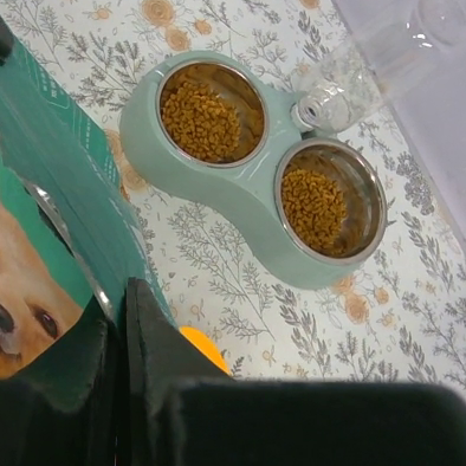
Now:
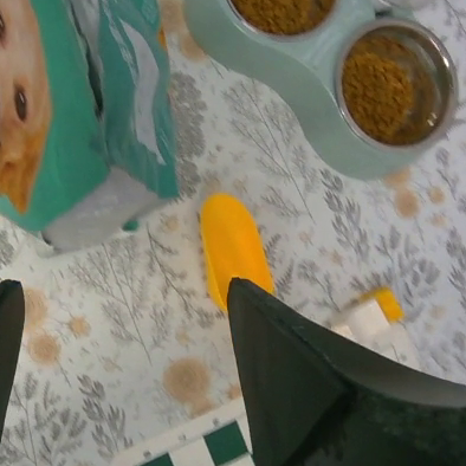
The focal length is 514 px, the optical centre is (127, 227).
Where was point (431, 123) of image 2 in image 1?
[366, 230]
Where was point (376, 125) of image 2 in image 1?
[317, 236]
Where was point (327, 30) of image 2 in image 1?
[259, 152]
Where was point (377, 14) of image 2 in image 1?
[303, 135]
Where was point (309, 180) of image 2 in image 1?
[262, 296]
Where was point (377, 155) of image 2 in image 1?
[325, 267]
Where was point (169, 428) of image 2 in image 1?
out of view
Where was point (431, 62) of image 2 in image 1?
[356, 174]
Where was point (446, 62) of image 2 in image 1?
[370, 173]
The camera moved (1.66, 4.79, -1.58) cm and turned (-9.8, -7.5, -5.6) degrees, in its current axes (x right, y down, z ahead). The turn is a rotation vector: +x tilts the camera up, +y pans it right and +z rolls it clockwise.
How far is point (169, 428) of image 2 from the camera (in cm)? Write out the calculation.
Same point in image 1: out of view, so can't triangulate
Depth ~ 49.5 cm
